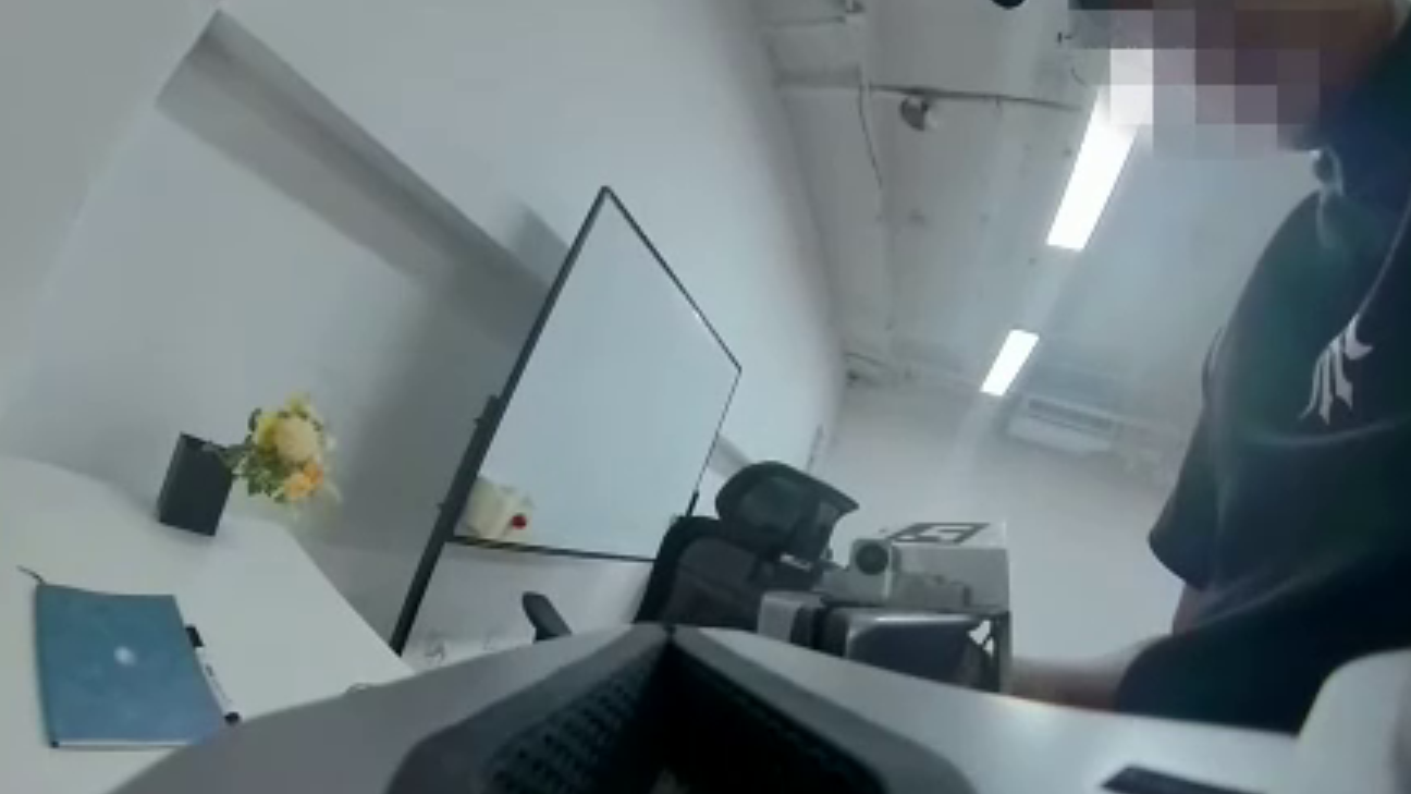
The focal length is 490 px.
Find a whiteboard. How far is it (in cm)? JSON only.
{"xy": [609, 426], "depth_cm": 140.3}
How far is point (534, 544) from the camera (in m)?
1.23
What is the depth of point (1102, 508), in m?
3.98
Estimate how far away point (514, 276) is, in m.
1.34
